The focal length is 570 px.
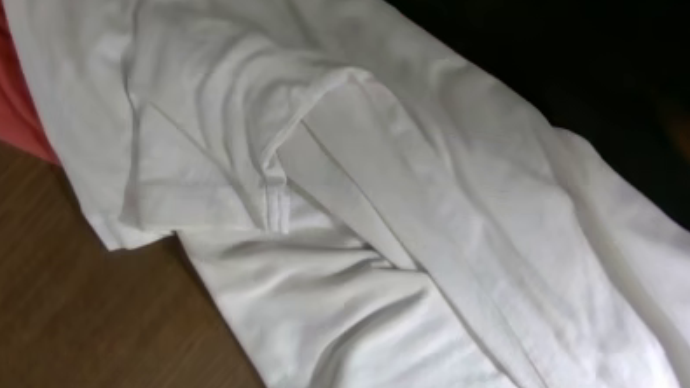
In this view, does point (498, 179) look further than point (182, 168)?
Yes

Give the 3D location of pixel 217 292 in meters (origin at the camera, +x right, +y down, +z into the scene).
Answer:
(-0.066, 0.051, 0.285)

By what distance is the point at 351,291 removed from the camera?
11.01 inches

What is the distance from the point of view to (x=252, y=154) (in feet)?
0.892

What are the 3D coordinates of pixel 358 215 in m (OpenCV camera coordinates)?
(0.006, 0.011, 0.277)

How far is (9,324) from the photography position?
0.887 feet

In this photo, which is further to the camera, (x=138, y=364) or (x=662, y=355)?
(x=662, y=355)

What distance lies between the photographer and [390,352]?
282mm

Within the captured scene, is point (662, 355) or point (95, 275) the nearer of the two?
point (95, 275)

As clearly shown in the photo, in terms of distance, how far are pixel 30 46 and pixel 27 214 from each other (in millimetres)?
85

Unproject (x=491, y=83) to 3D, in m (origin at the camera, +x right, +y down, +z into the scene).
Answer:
(0.076, -0.058, 0.310)

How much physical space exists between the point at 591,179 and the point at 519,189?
0.129ft

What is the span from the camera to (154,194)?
26.9 cm

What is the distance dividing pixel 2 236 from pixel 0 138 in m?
0.051

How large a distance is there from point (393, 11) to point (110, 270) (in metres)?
0.205

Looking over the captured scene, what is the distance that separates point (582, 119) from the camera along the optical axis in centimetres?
31.5

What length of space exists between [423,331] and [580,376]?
0.281 feet

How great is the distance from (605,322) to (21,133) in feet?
1.036

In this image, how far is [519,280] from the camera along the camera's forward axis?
291 mm

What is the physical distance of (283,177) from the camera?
274 millimetres

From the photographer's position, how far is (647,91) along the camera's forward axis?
0.341 meters
